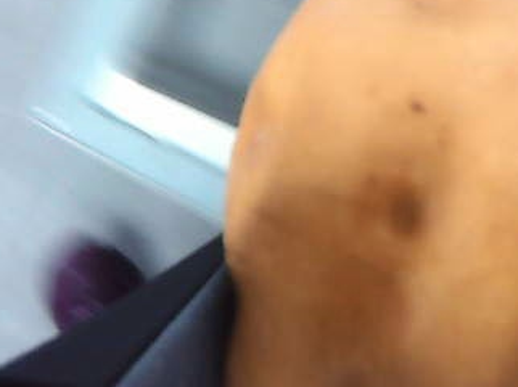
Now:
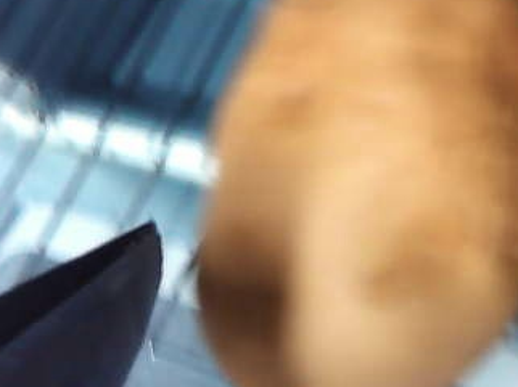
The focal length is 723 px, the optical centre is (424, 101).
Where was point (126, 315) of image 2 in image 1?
on the gripper
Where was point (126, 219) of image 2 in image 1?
out of view
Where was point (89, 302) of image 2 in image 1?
on the gripper
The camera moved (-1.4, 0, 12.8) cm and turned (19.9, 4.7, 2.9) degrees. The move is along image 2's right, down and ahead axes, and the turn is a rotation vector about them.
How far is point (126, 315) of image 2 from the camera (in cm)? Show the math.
Same point in image 1: it moves with the camera, so can't triangulate
Depth ≈ 9.2 cm
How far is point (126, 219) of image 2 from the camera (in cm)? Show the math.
Same point in image 1: out of view, so can't triangulate
Depth ≈ 24.4 cm
